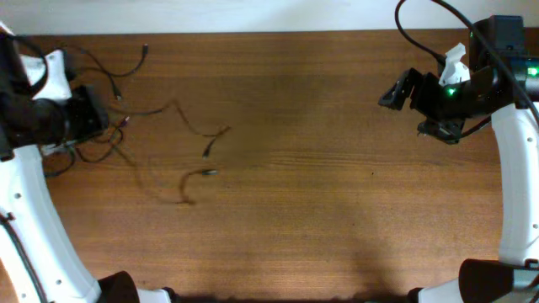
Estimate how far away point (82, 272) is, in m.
0.410
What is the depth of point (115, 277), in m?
0.461
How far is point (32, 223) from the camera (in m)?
0.366
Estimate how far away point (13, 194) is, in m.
0.360
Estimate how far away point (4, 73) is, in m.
0.401
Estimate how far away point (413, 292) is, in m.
0.702
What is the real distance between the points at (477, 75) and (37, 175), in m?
0.515
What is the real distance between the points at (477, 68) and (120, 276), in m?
0.545
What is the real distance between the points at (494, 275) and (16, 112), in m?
0.523
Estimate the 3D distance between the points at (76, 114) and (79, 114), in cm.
0.7
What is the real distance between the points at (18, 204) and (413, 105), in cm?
52.3
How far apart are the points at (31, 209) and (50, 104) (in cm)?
15.6
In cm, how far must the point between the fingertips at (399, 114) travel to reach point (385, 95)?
5.6
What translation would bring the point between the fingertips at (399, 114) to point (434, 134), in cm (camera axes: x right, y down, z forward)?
5.1, 3.8, -3.0
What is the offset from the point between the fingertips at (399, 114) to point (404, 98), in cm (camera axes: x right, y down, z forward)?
-2.1, -1.7, -8.7
